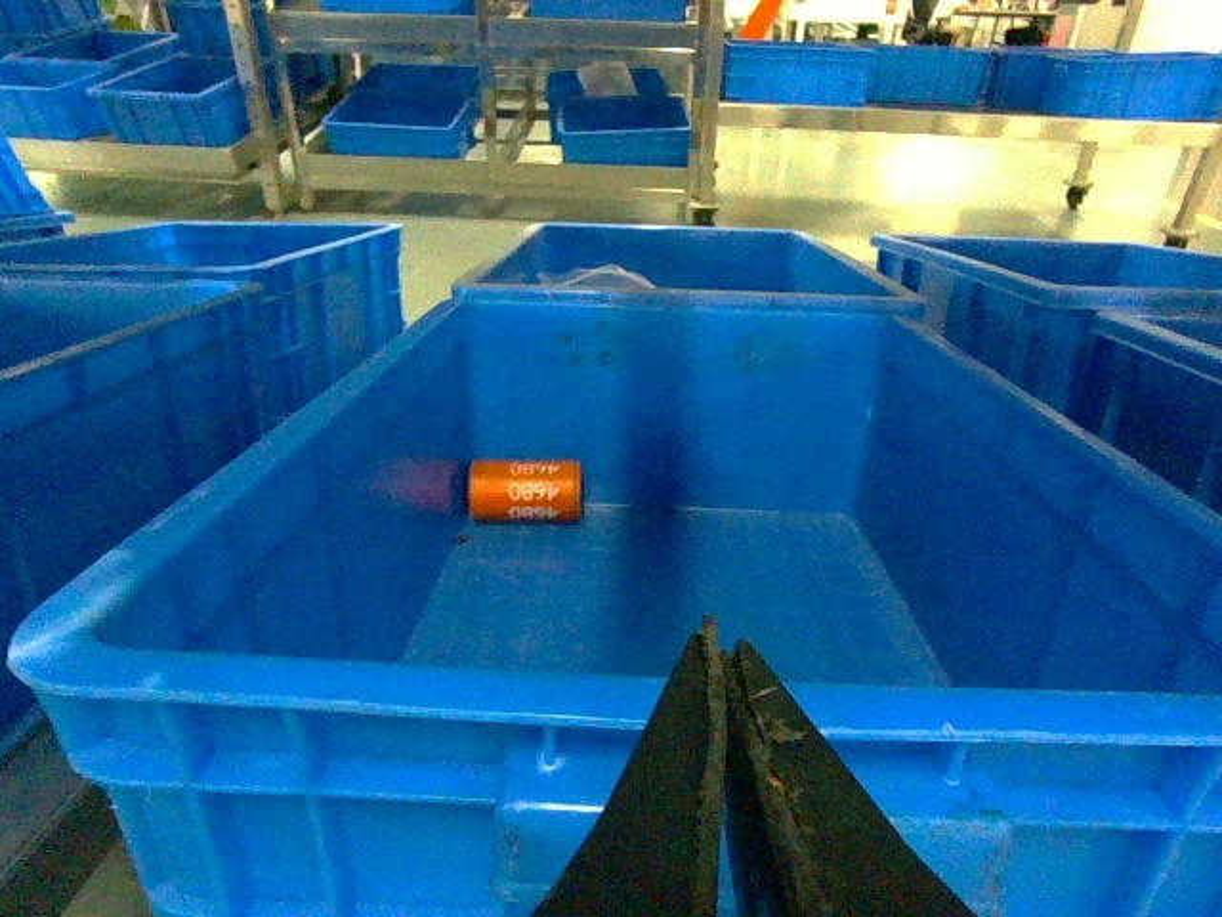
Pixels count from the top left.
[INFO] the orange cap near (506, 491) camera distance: 54.4 centimeters
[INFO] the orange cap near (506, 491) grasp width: 4.3 centimeters
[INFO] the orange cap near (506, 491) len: 8.0 centimeters
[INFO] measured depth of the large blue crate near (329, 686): 15.1 centimeters
